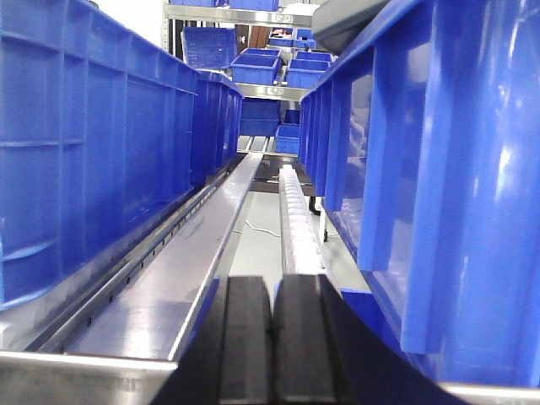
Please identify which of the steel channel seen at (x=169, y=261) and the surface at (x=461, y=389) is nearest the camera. The surface at (x=461, y=389)
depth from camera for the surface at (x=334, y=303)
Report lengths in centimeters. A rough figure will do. 9 cm
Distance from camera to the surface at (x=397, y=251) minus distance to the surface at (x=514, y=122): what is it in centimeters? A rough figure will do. 10 cm
